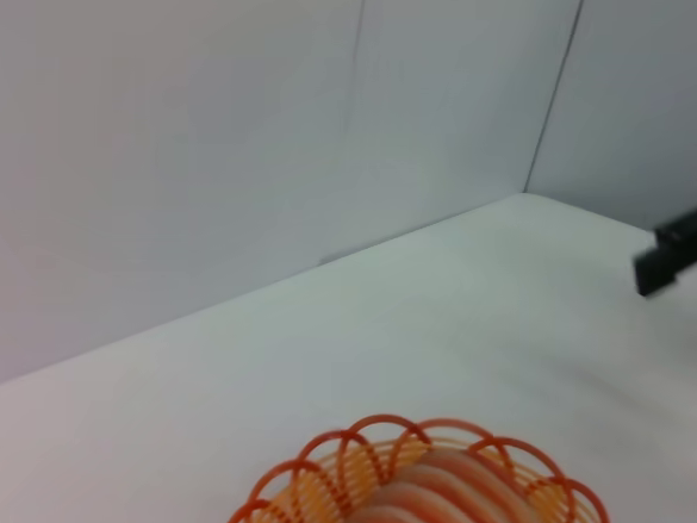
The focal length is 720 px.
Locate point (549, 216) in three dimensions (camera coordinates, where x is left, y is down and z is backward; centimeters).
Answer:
(-22.7, -5.1, -82.8)

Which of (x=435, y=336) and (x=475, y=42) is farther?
(x=475, y=42)

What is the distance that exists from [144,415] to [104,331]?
2.90 inches

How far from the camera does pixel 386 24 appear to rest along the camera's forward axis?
0.544 m

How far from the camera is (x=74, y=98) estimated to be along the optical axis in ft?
1.174

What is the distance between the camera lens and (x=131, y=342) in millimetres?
442

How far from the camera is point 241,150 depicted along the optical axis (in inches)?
18.40

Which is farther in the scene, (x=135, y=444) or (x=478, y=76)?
(x=478, y=76)

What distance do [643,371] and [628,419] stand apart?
0.075 meters

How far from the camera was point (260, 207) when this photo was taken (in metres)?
0.505

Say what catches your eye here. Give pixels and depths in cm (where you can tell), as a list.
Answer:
- bread [436, 510]: 27.3 cm
- basket [353, 439]

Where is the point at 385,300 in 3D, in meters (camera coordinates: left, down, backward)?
(-0.028, 0.030, -0.557)

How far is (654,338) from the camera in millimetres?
579

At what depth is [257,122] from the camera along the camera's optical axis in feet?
1.543

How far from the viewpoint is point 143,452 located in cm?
35.5

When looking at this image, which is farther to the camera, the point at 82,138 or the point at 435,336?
the point at 435,336

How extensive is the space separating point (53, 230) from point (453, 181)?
448mm

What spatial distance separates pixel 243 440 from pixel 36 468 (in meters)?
0.099
